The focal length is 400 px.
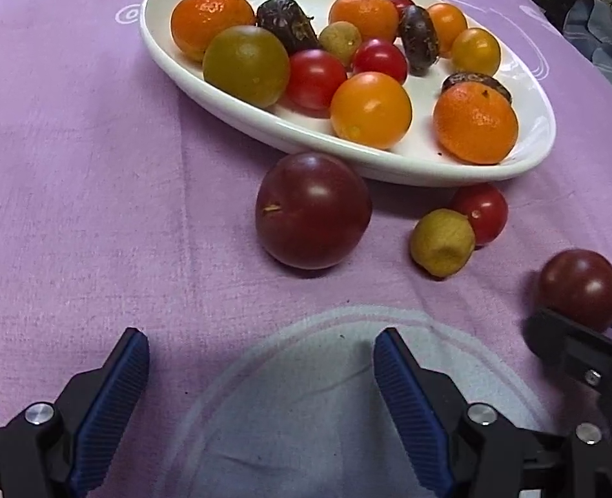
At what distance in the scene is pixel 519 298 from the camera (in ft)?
0.532

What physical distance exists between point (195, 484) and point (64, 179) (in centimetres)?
12.8

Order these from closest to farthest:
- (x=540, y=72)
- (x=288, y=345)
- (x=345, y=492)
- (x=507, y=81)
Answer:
(x=345, y=492)
(x=288, y=345)
(x=507, y=81)
(x=540, y=72)

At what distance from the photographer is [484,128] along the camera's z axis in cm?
16.8

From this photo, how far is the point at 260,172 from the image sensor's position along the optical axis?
0.540 ft

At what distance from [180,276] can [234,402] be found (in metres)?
0.047

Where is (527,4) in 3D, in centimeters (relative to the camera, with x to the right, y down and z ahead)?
(33.8, -34.8, 43.3)

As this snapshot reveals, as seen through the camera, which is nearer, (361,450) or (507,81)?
(361,450)

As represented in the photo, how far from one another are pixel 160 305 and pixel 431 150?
14.6cm

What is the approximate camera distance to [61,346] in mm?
109

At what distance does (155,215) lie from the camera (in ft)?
0.467

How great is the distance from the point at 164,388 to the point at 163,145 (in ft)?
0.337

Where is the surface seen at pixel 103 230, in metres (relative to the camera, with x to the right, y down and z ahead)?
(-0.075, -0.007, 0.135)

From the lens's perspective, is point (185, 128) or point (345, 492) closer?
point (345, 492)

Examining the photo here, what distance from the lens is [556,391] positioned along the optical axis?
0.140 meters

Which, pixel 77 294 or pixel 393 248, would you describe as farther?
pixel 393 248

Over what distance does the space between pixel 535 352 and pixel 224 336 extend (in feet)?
0.416

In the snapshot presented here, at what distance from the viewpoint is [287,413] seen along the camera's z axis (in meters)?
0.117

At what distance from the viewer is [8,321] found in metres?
0.107

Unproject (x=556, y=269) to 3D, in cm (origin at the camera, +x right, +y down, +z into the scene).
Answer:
(10.2, 0.9, 13.8)

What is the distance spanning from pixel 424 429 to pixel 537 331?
9.0 cm

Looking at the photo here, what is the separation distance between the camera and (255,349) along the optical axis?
125mm

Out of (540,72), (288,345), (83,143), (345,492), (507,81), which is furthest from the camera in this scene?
(540,72)
